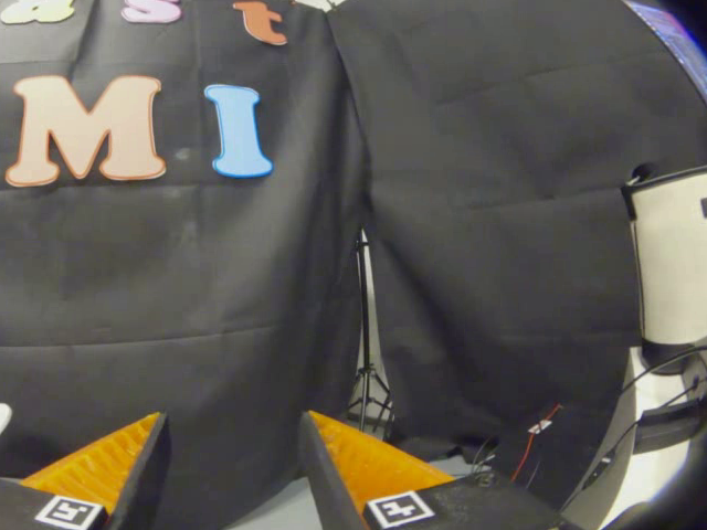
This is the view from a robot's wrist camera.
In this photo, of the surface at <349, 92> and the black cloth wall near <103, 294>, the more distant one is the surface at <349, 92>.
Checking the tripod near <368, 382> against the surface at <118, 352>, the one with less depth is the surface at <118, 352>.
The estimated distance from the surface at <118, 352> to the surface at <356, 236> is 830 millimeters.
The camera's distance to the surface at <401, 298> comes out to 1215 millimeters.
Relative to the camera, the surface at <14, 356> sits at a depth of 409 millimeters.
